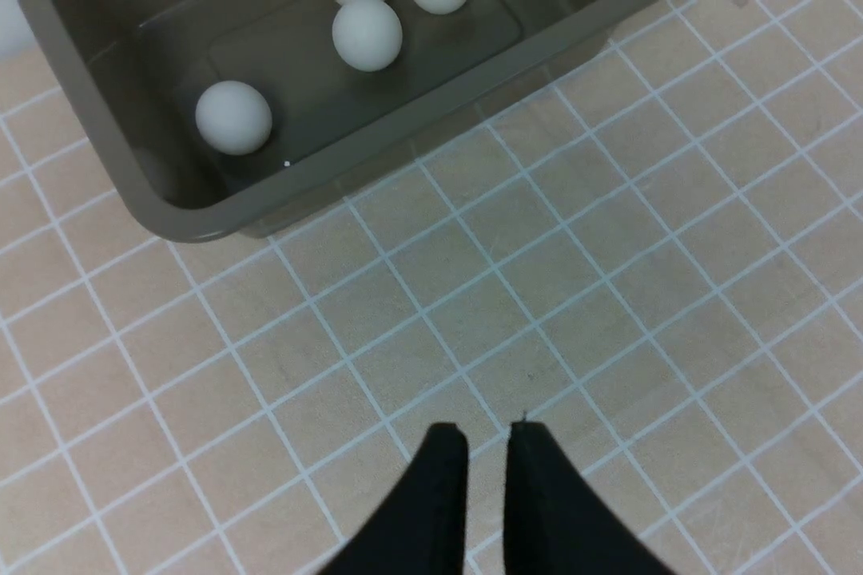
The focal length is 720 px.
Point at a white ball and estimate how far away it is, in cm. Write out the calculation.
Pixel: (232, 110)
Opposite edges: (196, 117), (271, 117)
Size in pixels = 271 - 196 = 75 px
Physical size ~ 3.9 cm
Distance = focal length * physical size / size in pixels = 720 * 3.9 / 75 = 37.4 cm
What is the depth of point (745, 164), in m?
0.427
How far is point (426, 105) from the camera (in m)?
0.336
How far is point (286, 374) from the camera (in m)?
0.383
